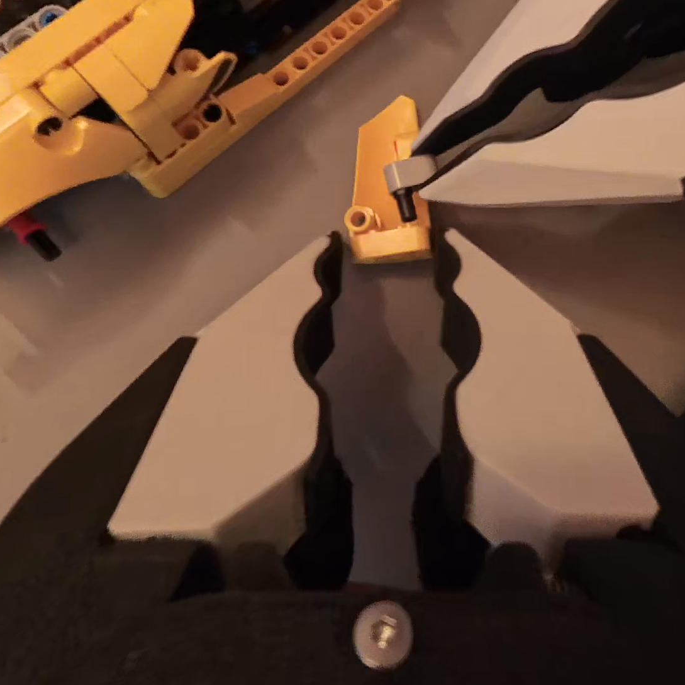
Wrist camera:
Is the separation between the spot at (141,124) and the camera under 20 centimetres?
yes
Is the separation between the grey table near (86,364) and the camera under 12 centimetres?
no
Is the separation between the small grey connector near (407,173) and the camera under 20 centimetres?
yes
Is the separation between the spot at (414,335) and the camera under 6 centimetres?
no
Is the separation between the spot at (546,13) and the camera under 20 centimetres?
yes
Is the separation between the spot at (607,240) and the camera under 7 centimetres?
no
